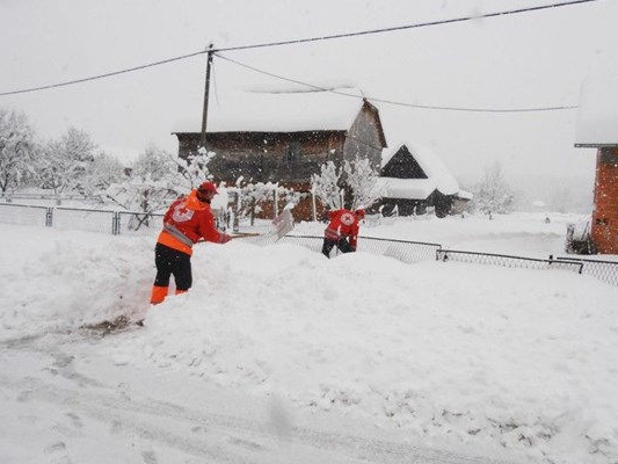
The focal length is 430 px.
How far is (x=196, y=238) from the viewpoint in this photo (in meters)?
5.44

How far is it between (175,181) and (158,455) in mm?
13808

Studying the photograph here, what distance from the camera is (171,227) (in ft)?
17.3

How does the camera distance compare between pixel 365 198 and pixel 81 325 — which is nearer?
pixel 81 325

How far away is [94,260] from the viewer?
6.35 m

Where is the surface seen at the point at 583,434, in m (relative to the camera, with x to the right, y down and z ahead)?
(2.07, 1.52, 3.18)

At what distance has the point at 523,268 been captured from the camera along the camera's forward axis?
9154 mm

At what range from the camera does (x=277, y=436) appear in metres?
3.19

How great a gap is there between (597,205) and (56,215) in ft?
59.3

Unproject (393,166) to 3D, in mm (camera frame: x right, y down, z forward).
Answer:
(6686, -5175, 33574)

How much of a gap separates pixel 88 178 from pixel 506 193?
51.2 meters

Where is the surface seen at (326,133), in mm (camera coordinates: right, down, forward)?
(1031, -5771, 25097)

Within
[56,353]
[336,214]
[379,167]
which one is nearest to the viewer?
[56,353]

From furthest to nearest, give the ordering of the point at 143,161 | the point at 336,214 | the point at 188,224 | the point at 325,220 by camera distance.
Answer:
the point at 143,161 → the point at 325,220 → the point at 336,214 → the point at 188,224

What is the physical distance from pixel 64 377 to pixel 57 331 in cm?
131

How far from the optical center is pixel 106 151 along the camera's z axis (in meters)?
71.4

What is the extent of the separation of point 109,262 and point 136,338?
1956mm

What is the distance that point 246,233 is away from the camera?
13.3 meters

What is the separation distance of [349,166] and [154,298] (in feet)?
70.6

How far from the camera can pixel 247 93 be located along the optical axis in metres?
28.5

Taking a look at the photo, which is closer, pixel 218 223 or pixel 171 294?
pixel 171 294

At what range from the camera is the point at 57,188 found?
45744mm
